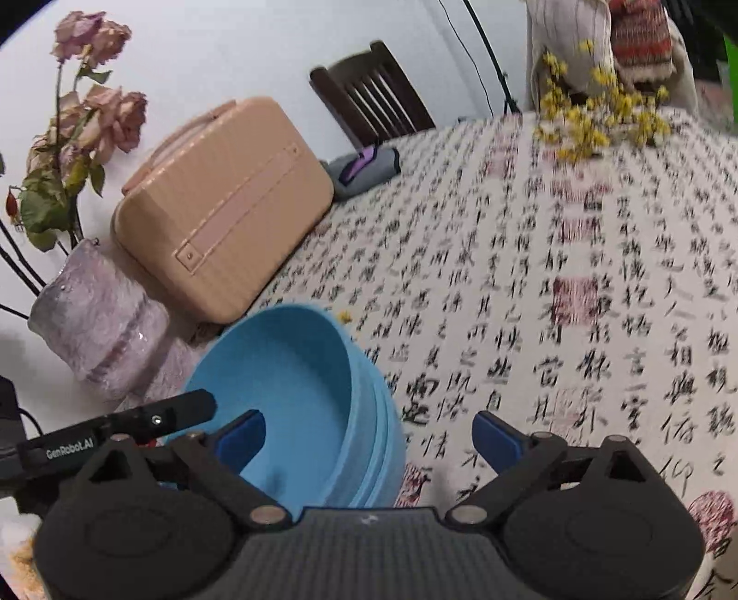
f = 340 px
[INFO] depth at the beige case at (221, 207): 16.1 in
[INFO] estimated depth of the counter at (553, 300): 10.0 in
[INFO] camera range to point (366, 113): 32.5 in
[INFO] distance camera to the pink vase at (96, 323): 10.8 in
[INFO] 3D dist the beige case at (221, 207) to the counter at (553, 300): 16.0 in
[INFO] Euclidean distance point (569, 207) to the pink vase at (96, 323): 20.4 in
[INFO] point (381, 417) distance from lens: 6.5 in
